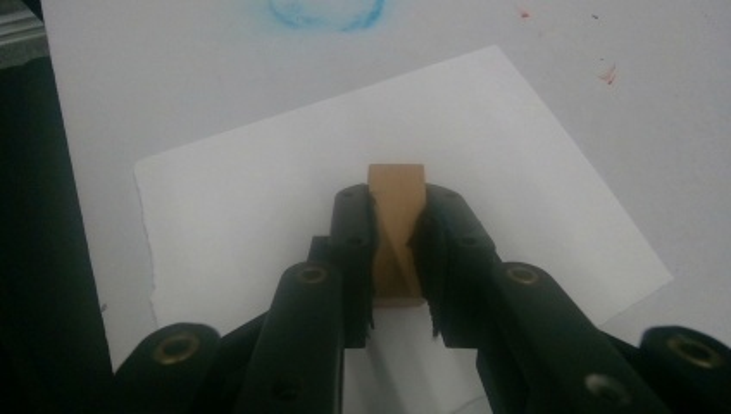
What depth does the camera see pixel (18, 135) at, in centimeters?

Roughly 13.0cm from the viewpoint.

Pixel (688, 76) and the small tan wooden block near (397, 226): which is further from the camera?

I'd go with pixel (688, 76).

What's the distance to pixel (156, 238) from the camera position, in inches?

It's 4.5in away.

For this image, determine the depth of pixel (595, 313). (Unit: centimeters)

It's about 11.2cm away.

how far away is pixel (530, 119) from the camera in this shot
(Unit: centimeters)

It's 13.8cm away.

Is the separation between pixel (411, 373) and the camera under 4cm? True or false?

false

